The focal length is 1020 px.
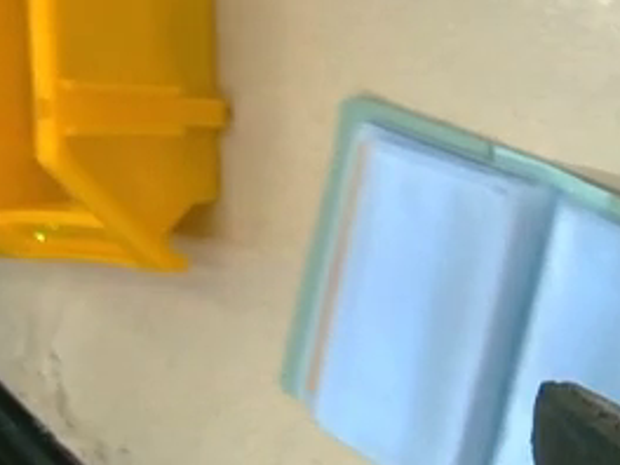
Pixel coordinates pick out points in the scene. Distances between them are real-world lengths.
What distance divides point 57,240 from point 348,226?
0.140m

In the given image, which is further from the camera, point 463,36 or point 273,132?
point 273,132

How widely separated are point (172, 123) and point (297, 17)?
0.056 m

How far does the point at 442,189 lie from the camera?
0.291 meters

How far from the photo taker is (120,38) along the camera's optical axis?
0.344 m

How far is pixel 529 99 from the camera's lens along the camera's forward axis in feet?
0.924

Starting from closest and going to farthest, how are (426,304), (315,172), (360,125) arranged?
(426,304), (360,125), (315,172)

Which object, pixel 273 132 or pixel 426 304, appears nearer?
pixel 426 304

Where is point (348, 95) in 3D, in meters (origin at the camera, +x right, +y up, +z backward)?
(0.012, 0.044, -0.331)

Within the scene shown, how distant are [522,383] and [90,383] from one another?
0.799 ft

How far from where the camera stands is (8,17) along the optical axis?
425mm

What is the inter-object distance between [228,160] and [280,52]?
0.047 m

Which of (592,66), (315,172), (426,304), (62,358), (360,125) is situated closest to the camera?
(592,66)

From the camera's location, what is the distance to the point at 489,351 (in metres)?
0.282

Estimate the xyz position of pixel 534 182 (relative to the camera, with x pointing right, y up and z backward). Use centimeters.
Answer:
(6.0, 1.4, -27.8)

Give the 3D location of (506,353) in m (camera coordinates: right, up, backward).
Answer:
(0.053, -0.033, -0.282)

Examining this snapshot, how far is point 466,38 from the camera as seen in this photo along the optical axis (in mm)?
296

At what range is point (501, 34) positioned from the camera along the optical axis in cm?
28.7

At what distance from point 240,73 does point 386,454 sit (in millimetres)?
147

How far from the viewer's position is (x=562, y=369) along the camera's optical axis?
26.8cm

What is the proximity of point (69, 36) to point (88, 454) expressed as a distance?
0.218 metres

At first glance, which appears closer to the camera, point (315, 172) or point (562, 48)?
point (562, 48)

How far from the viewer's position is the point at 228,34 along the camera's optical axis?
1.228 feet
